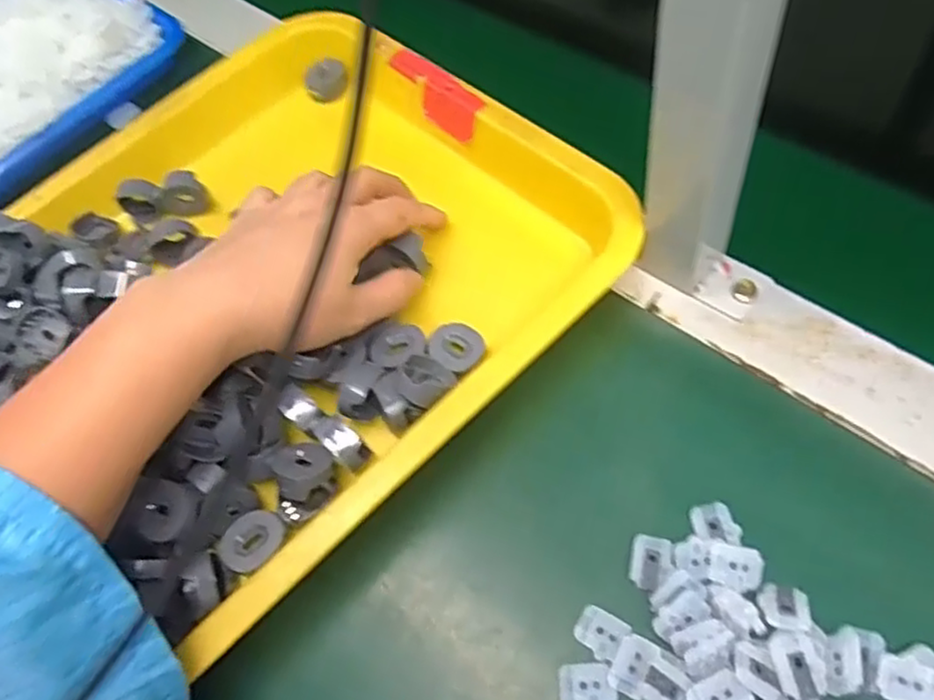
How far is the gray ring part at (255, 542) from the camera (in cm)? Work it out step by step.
Edges: (277, 514), (225, 566)
True span ≈ 3.3 cm
Apparent span = √((277 - 225)² + (566 - 514)²) = 74 px
Focal length ≈ 700 px
Distance = focal length × true span / apparent span = 700 × 3.3 / 74 = 31.2 cm
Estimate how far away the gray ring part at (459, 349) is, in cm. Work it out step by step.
Edges: (434, 331), (477, 363)
True span ≈ 2.6 cm
Apparent span = √((477 - 434)² + (363 - 331)²) = 54 px
Distance = focal length × true span / apparent span = 700 × 2.6 / 54 = 33.7 cm
